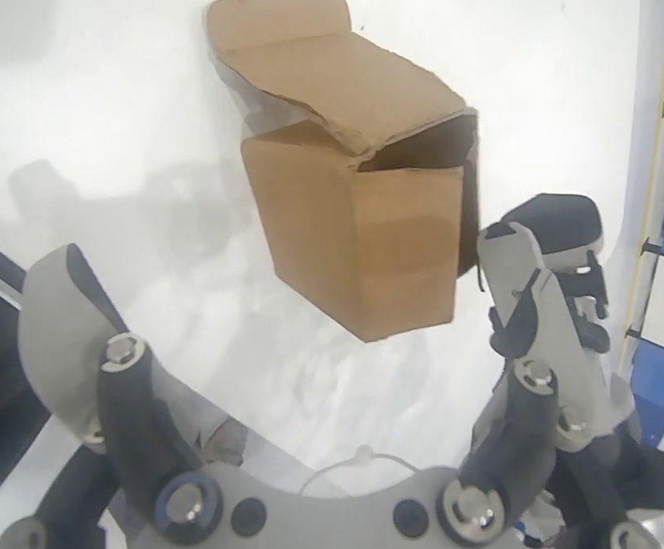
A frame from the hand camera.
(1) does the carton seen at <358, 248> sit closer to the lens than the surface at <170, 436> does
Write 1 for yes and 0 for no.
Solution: 0
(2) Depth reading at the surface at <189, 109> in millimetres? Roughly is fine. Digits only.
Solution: 164
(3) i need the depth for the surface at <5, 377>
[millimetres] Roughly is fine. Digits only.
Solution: 493
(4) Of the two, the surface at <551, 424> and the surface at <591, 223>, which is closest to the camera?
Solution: surface at <551, 424>
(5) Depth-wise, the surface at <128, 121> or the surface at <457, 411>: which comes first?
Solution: surface at <128, 121>
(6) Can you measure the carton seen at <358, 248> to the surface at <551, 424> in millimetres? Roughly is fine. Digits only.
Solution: 85
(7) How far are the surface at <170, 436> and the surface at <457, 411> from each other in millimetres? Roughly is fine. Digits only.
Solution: 464
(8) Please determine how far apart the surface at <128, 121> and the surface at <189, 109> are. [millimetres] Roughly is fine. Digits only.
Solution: 26
